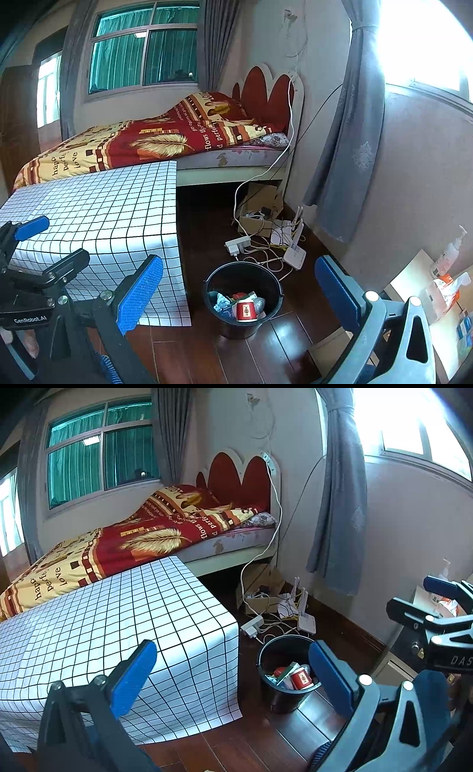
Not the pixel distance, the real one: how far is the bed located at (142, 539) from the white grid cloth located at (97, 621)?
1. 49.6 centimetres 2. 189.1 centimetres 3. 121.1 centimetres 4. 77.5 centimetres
1.

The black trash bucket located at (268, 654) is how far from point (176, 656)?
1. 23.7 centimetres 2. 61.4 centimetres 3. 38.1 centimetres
3.

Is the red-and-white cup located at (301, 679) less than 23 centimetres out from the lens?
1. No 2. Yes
1.

